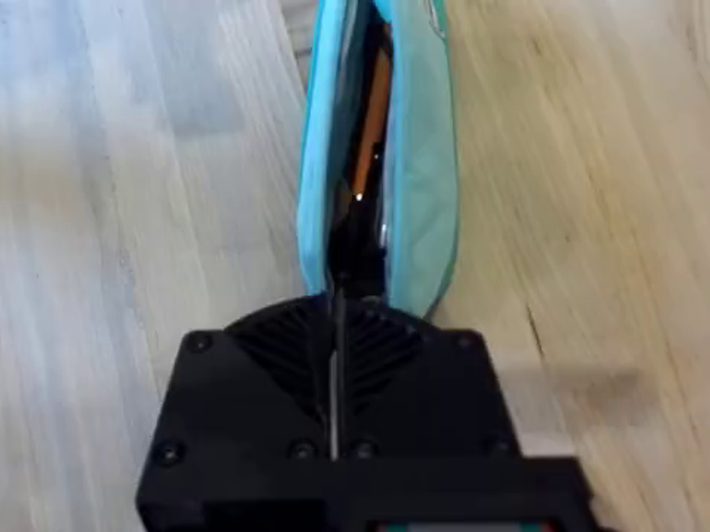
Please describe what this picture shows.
A black gripper is positioned at the end of an open, light blue pouch with dark and orange-brown items inside, resting on a pale wooden surface.
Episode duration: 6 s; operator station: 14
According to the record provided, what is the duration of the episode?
6 s
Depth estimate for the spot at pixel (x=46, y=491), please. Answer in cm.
Roughly 33 centimeters from the viewpoint.
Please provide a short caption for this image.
Gripper at an open pouch
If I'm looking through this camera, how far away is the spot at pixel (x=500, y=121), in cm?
It's roughly 33 centimeters from the lens.
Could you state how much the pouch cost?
The price of the pouch cannot be determined from the photo.
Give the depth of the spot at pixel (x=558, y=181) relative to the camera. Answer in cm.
32 centimeters from the camera.
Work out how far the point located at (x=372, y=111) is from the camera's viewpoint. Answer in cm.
It's roughly 29 centimeters from the lens.
